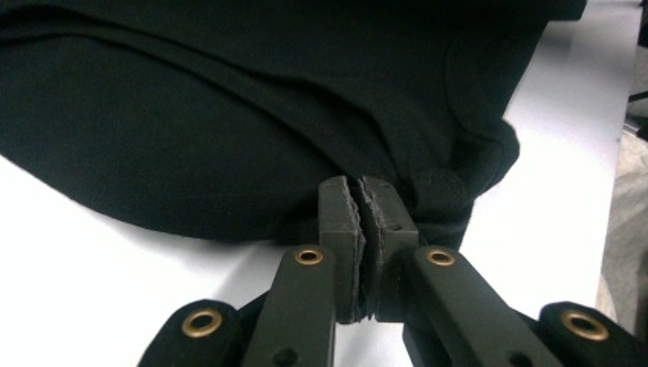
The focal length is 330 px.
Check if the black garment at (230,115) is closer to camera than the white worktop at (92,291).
no

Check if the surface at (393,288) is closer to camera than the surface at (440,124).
yes

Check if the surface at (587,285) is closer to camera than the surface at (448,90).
yes

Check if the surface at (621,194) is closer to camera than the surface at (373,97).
no

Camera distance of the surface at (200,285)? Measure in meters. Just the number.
0.112

